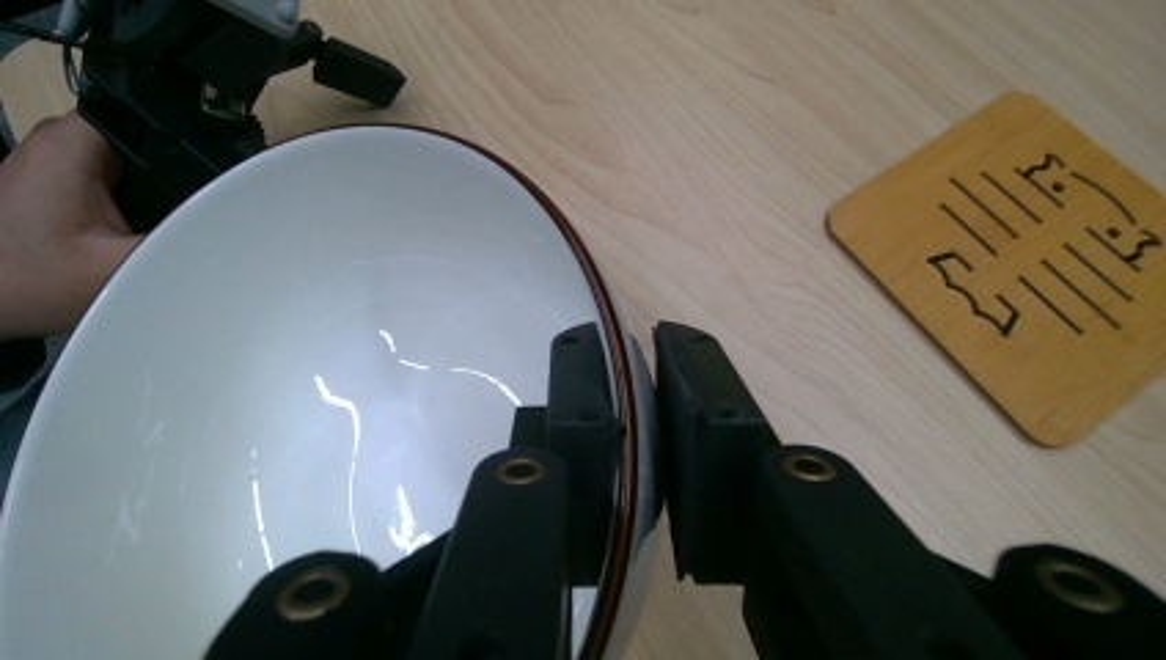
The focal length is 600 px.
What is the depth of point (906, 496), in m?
0.240
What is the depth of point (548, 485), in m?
0.066
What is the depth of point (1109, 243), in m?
0.274
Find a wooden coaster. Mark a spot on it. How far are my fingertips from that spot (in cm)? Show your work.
Where the fingertips would meet: pixel (629, 364), depth ≈ 11.2 cm
Wooden coaster: pixel (1005, 229), depth ≈ 27.8 cm
Ahead = object depth - fingertip depth = 27.8 - 11.2 = 16.6 cm
Right of the fingertips ≈ 19.0 cm
Down from the fingertips ≈ -5.3 cm
Distance = sqrt(ahead^2 + right^2 + down^2) = sqrt(16.6^2 + 19.0^2 + (-5.3)^2) = 25.8 cm
